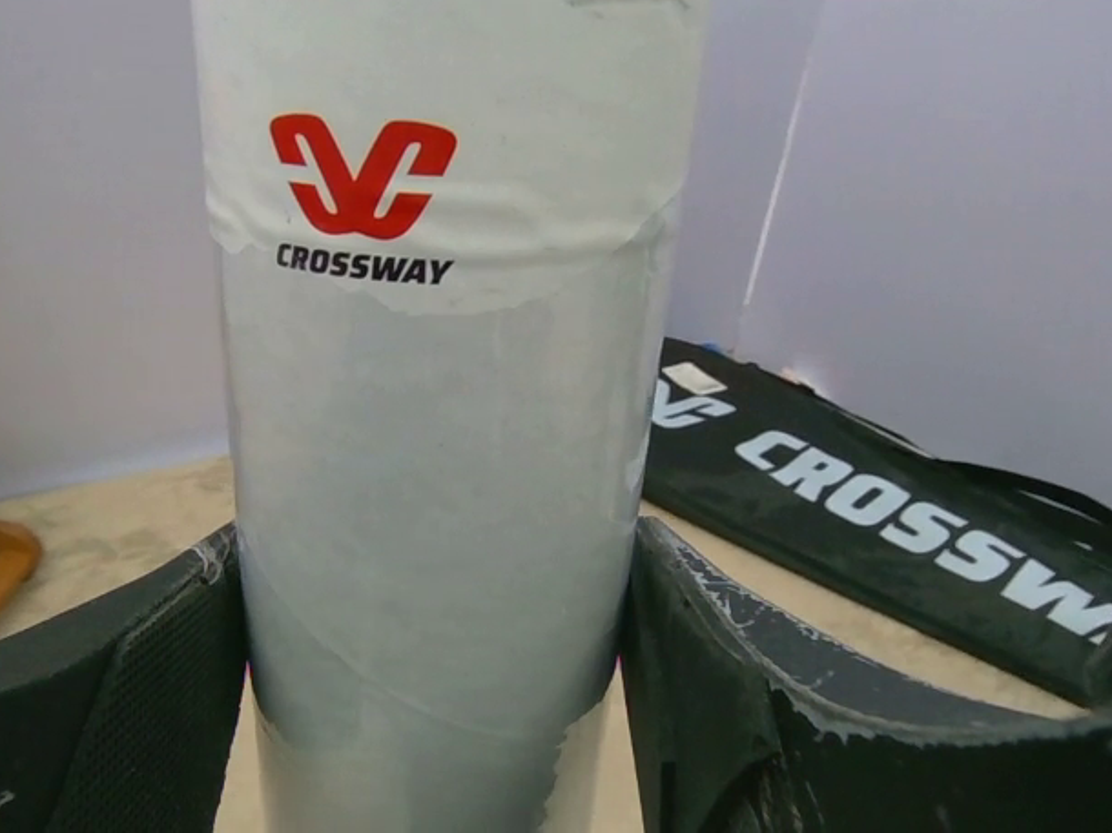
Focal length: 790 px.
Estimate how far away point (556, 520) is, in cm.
10.0
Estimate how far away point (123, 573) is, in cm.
52.2
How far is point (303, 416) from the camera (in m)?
0.092
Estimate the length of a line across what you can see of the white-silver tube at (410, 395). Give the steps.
Physical size ≈ 5.4 cm
Edges: (230, 395), (649, 395)
Apparent size = 649 - 230 = 419 px
